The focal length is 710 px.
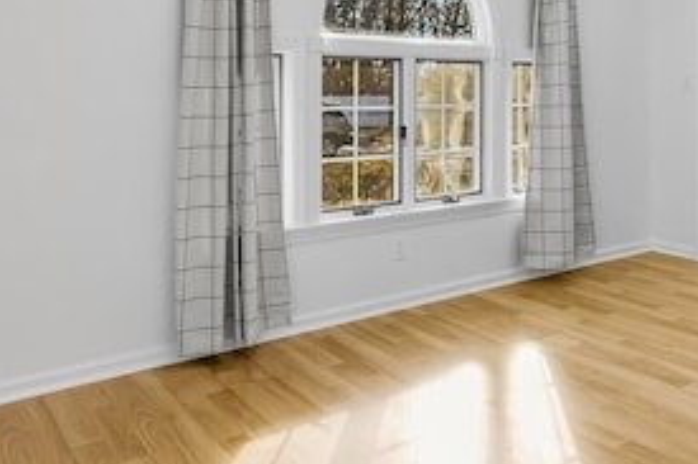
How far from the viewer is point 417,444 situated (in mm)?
2522

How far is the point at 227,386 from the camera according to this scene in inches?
121

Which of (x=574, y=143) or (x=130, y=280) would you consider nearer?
(x=130, y=280)

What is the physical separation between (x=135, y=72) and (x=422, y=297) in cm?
195

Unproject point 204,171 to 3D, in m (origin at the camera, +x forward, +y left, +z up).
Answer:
(3.12, 0.61, 0.28)

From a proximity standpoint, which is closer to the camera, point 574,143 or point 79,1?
point 79,1

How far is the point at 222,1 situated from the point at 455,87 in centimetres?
160

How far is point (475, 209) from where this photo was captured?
4.18 meters

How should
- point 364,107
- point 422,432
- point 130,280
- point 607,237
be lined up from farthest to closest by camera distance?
1. point 607,237
2. point 364,107
3. point 130,280
4. point 422,432

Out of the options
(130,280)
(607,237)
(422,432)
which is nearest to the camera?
(422,432)

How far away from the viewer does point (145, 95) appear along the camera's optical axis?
10.2 feet

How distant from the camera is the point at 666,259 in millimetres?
4818

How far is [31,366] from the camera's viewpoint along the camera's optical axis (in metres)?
3.04

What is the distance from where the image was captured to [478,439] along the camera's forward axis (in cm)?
253

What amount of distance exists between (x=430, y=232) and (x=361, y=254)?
0.47 m

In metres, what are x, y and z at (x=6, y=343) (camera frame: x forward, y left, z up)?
(2.98, 1.30, -0.40)

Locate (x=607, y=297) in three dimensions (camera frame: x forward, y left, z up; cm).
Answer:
(403, -150, -37)

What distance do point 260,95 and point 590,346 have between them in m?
1.92

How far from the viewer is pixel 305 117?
3.50 metres

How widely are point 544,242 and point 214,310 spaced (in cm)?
207

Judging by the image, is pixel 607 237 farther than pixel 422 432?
Yes

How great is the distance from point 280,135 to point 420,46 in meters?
0.98

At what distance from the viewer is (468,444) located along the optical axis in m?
2.50
